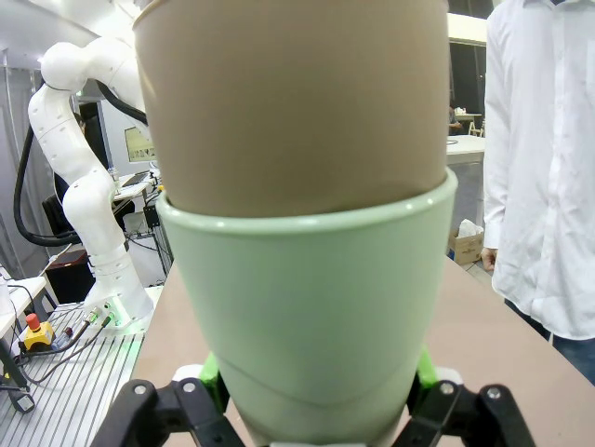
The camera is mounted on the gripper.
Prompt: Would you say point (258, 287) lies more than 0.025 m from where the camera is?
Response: yes

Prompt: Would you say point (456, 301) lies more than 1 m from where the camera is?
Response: no

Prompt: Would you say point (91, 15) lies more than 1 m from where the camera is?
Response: yes

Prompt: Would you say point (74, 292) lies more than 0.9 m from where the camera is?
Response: yes

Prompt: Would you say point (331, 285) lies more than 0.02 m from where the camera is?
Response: yes

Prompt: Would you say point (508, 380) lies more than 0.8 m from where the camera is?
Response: no

